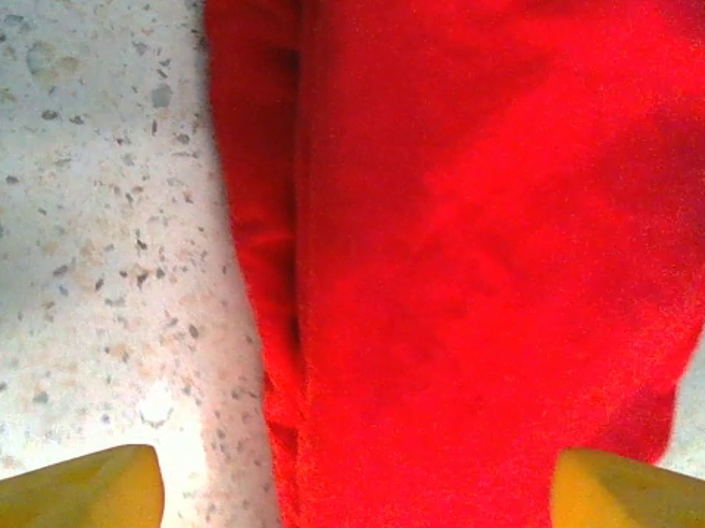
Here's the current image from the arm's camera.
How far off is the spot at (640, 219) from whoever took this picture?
8.1 inches
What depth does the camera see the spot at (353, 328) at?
5.5 inches
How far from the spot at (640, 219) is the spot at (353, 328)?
5.0 inches
